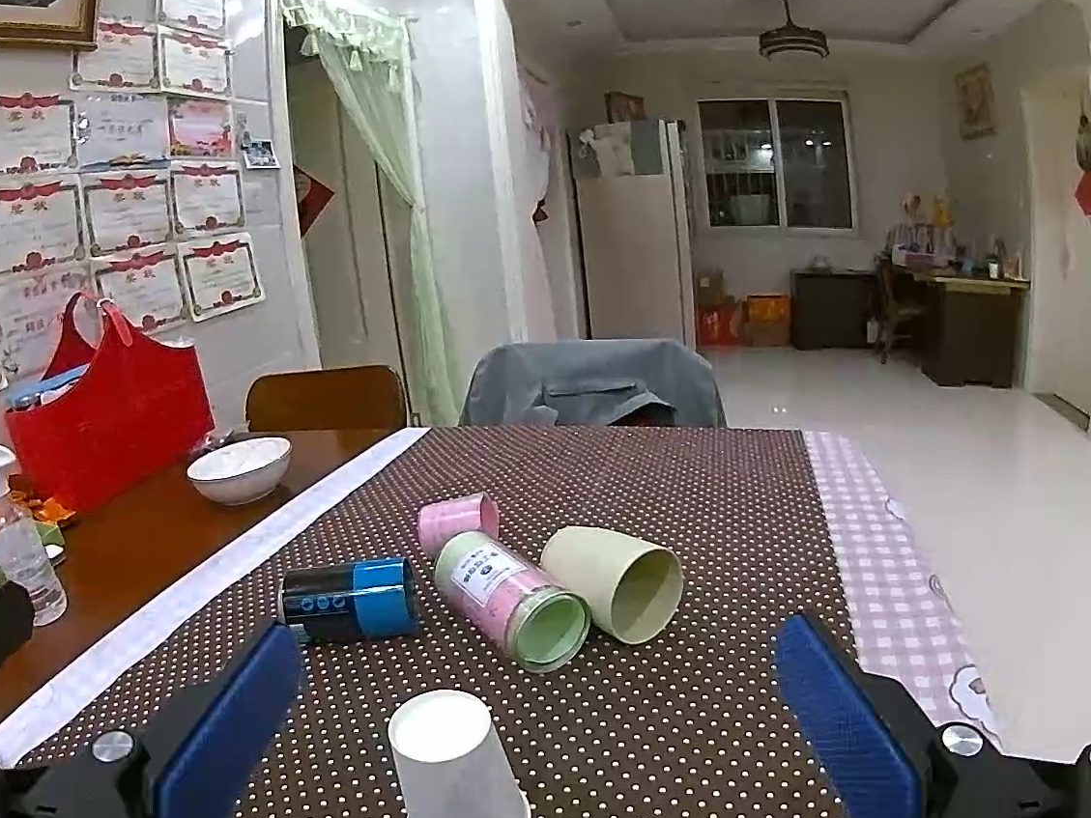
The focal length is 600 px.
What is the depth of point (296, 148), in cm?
224.7
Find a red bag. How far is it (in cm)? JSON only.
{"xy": [139, 410], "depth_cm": 93.7}
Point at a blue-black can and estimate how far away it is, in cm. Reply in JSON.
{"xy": [365, 598], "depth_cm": 45.3}
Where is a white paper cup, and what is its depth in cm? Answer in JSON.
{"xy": [467, 807], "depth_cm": 26.1}
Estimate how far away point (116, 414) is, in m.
0.886
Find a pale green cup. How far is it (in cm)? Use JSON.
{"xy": [607, 568], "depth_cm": 43.2}
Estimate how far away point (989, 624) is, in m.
1.286
